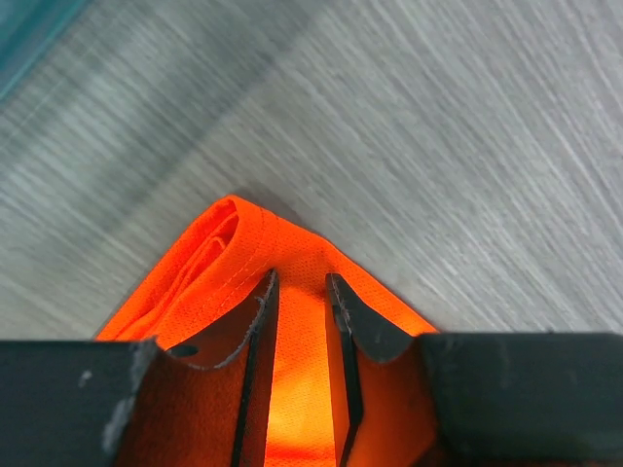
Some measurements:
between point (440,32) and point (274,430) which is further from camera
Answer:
point (274,430)
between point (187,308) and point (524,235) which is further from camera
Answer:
point (524,235)
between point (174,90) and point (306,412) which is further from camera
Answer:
point (306,412)
